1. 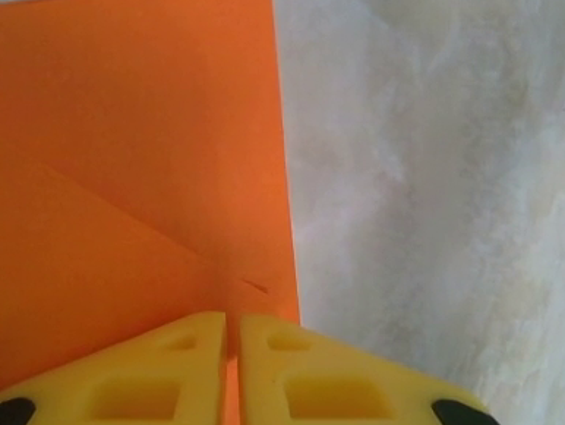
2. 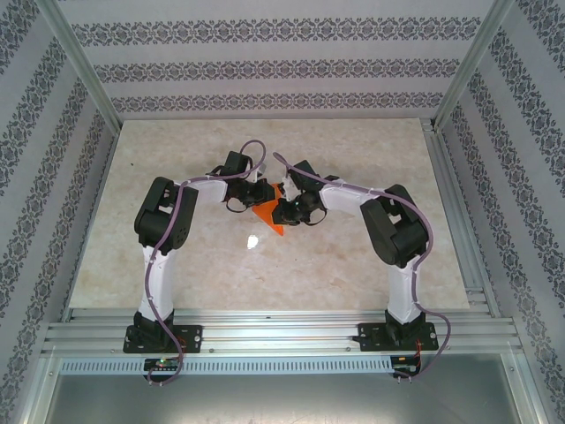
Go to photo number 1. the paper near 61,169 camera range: 0.07 m
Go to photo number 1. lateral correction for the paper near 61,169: left 0.02 m
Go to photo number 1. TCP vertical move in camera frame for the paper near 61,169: up
